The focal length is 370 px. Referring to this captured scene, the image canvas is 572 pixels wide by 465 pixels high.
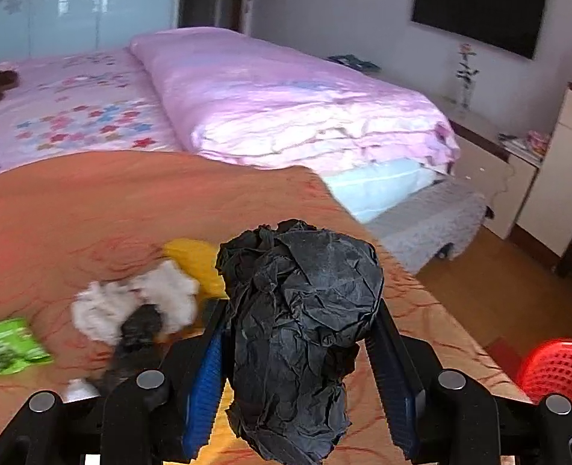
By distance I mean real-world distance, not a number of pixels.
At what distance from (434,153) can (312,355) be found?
3.753 feet

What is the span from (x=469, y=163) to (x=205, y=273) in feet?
5.51

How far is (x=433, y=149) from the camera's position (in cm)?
109.4

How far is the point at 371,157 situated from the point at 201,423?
3.060 feet

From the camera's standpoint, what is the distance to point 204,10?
3357 mm

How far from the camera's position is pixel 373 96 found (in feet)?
3.20

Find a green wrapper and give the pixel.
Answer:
(6, 346)

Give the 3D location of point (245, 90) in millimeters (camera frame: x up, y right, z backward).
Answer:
(332, -96, -828)

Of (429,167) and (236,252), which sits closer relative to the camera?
(236,252)

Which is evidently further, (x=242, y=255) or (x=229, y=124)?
(x=229, y=124)

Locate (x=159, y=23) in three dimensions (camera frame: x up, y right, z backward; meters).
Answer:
(1.995, -1.238, -3.021)

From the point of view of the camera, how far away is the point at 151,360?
0.19 metres

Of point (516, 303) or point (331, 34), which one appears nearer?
point (516, 303)

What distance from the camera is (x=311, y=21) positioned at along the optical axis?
9.690 ft

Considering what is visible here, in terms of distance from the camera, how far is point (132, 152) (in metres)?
0.50

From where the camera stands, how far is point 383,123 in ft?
3.05

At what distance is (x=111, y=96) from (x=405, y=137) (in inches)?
38.02

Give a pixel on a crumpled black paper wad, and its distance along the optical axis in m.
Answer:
[298,337], 0.099 m

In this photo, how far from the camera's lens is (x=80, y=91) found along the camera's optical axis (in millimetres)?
1163
